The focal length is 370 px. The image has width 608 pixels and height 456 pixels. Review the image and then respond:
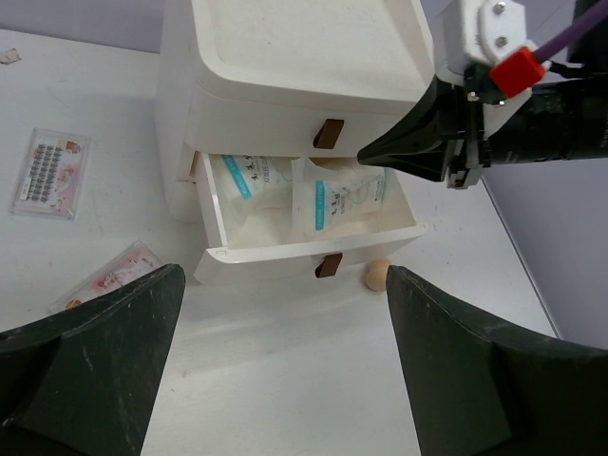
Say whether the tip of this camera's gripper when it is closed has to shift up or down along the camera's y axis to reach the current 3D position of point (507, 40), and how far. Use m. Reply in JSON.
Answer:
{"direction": "up", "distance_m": 0.120}

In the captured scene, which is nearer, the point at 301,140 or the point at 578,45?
the point at 578,45

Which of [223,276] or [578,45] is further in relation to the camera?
[223,276]

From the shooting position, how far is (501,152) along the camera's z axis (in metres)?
0.270

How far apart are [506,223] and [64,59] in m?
0.846

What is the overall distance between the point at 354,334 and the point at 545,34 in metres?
0.699

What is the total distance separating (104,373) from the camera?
0.300 ft

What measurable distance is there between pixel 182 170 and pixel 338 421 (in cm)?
35.0

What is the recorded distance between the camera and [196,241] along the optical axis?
48.5 centimetres

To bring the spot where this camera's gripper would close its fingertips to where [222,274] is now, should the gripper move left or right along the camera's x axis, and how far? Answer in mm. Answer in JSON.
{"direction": "left", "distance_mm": 65}

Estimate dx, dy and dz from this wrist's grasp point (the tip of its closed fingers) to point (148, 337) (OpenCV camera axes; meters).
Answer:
(-0.042, 0.017, -0.032)

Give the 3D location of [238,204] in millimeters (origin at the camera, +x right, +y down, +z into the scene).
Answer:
(-62, -29, 397)

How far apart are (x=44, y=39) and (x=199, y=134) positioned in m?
0.376

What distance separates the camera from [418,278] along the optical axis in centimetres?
12.4

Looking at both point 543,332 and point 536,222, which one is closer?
point 543,332

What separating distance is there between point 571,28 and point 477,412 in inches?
7.93

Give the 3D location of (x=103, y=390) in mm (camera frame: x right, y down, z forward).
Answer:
(-48, 39, 91)

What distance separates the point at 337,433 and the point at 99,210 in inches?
15.63

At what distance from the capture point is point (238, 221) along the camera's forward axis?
408 millimetres

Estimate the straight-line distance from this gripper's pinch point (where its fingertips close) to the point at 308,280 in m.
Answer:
0.379

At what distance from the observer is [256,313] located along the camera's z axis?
0.475 m

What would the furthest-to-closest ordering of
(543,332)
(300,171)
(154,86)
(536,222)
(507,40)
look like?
1. (536,222)
2. (543,332)
3. (154,86)
4. (300,171)
5. (507,40)

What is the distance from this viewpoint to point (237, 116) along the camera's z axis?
1.078 feet

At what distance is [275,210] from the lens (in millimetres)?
445

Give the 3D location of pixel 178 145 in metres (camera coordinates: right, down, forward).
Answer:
(-0.123, -0.089, 0.387)

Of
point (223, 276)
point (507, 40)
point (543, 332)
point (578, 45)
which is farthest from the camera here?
point (543, 332)

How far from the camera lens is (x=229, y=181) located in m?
0.391
